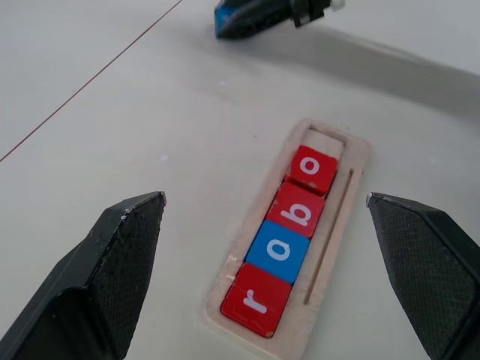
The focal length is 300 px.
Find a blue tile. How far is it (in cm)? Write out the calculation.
Location: (277, 251)
Opposite edges: (255, 238), (301, 262)
Apparent size = √((301 - 255)² + (262 - 238)²) = 52 px
True size ≈ 3.0 cm
Distance from the camera = focal length × true size / apparent size = 300 × 3.0 / 52 = 17.3 cm
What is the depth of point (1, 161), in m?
0.192
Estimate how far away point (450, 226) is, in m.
0.070
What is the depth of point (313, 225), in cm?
18.5
